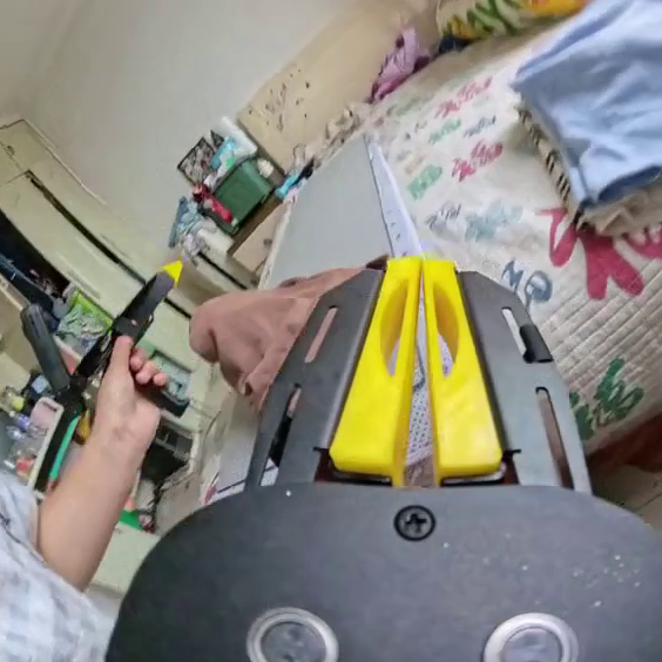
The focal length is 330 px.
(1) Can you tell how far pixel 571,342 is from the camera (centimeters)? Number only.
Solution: 29.8
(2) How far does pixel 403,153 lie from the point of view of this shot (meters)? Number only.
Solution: 0.941
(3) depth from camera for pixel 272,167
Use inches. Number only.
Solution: 98.3
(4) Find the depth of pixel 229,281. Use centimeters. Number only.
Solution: 270.2
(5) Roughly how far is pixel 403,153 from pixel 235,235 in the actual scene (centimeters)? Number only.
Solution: 196.3
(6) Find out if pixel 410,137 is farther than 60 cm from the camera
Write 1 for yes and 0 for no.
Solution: 1
